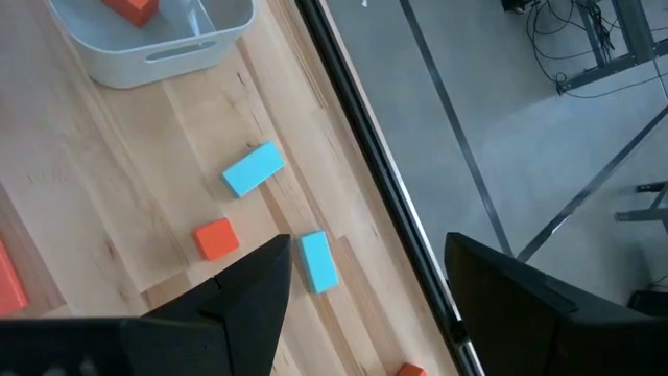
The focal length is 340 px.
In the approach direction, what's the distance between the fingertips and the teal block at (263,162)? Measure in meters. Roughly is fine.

0.24 m.

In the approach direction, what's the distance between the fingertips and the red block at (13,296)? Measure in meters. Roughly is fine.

0.10 m.

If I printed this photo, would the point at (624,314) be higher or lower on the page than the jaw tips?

Lower.

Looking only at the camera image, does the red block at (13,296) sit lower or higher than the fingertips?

Lower.

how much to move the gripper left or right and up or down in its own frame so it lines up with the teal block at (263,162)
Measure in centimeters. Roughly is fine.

Left by 9 cm and down by 4 cm.

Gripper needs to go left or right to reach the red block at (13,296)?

Left.

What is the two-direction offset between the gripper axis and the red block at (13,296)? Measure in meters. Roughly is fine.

Left by 0.24 m and down by 0.10 m.

